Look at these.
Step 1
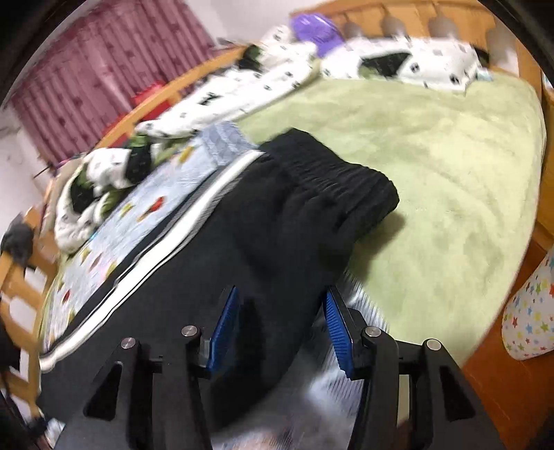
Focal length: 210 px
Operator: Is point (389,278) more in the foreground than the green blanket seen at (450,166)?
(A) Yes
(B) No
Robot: A
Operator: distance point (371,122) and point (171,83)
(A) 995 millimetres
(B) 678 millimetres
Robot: A
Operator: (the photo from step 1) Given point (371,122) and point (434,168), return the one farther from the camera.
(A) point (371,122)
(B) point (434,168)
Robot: A
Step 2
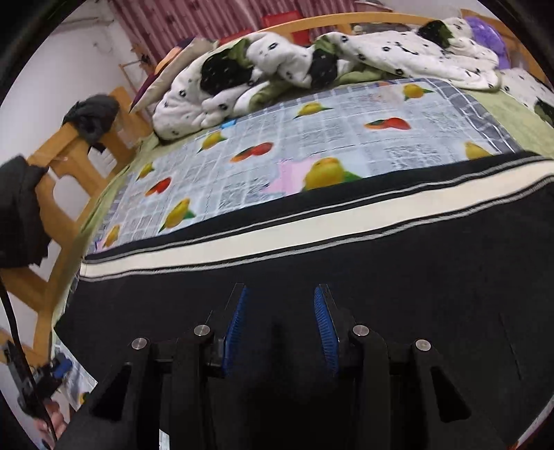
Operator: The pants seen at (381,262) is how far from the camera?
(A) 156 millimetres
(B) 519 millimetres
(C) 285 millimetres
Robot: A
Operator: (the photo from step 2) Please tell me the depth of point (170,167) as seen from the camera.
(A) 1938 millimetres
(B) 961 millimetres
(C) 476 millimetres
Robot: C
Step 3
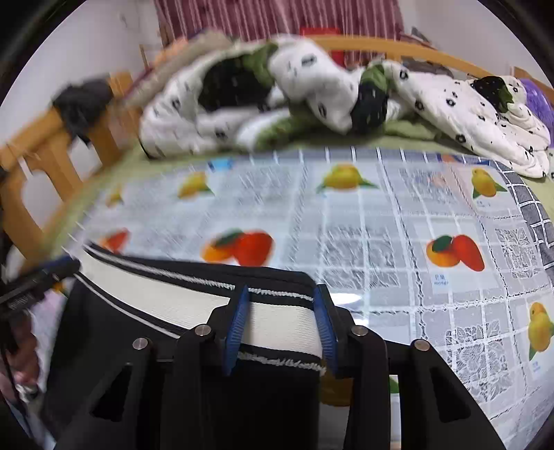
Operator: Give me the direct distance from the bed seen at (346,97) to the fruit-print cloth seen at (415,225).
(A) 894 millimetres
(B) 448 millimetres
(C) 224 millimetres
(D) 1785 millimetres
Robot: C
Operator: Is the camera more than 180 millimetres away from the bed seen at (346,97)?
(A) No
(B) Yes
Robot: B
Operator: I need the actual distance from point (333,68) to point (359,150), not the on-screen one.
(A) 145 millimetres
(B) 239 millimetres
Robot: A
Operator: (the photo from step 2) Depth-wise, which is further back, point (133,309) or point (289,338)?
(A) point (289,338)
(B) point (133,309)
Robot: B
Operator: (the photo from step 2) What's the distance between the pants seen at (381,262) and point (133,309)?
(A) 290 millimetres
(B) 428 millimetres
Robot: A
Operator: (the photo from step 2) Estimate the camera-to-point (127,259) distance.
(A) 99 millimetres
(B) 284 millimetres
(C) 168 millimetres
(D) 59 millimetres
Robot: B
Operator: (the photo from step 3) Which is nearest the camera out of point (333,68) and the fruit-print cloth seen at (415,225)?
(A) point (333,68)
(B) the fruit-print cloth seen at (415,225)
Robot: B
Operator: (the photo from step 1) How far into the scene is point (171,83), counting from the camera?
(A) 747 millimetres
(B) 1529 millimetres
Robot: A
